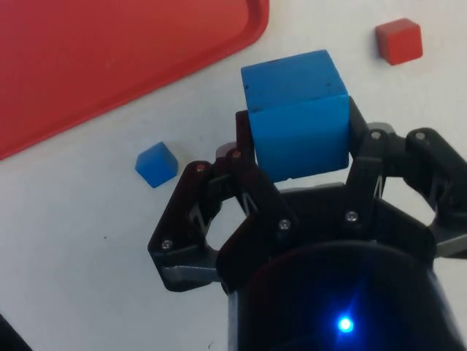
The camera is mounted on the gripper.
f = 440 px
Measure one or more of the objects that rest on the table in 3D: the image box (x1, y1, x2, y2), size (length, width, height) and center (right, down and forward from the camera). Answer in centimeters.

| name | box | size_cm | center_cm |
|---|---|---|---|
| red cube | [376, 18, 423, 65] | [3.2, 3.1, 3.2] | [14.2, -11.7, 38.9] |

